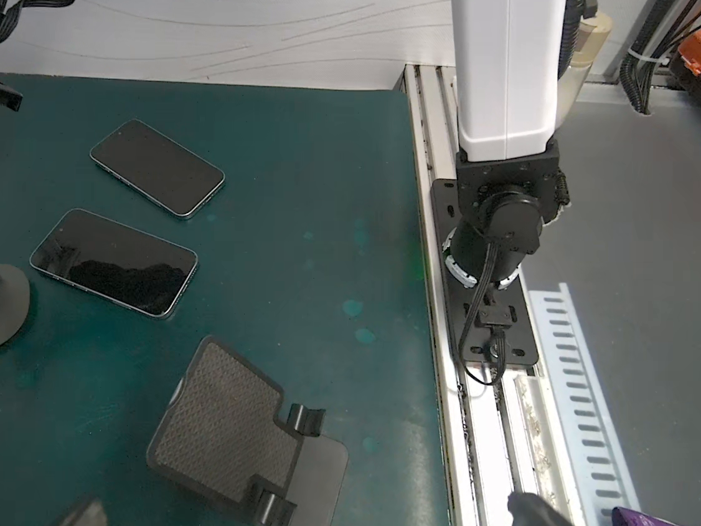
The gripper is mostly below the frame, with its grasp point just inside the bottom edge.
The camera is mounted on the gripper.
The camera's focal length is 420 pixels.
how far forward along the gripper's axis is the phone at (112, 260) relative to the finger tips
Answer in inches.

11.7 in along the approach axis.

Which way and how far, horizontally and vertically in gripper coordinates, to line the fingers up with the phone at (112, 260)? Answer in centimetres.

It's 18.3 cm to the left and 7.3 cm down.

